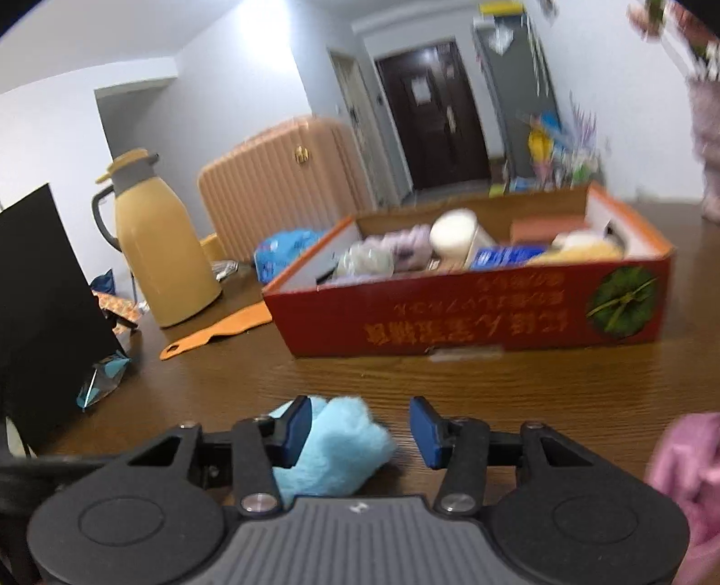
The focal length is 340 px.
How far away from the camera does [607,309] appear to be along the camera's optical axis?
185mm

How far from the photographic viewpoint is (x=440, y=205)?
41.3 cm

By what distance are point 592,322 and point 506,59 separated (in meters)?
3.008

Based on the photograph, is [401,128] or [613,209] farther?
[401,128]

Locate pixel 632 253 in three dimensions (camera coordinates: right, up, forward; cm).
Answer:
(23.1, 4.0, 21.8)

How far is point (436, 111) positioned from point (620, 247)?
4.660 m

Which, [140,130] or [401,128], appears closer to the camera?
[140,130]

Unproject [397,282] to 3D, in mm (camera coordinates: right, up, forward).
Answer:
(26, 7, 231)

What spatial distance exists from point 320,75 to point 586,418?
3401mm

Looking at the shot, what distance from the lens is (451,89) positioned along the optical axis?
388.6 cm

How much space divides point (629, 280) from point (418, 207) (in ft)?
0.981

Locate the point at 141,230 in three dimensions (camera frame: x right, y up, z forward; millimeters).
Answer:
(-359, 111, 470)

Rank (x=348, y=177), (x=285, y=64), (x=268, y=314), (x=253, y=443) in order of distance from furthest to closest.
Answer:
(x=285, y=64) > (x=348, y=177) > (x=268, y=314) > (x=253, y=443)

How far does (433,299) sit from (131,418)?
34.6 centimetres

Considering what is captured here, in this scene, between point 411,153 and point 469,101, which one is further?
point 411,153

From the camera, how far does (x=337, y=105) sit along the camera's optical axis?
9.851 ft

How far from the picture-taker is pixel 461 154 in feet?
14.039

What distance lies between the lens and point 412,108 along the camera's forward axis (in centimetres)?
419.6

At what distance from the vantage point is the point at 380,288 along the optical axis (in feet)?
0.783

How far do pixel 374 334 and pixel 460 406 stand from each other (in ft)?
0.301

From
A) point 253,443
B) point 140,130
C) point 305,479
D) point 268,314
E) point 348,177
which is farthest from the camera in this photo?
point 140,130

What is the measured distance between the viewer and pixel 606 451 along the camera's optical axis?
13.1cm

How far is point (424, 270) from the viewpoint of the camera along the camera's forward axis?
396mm
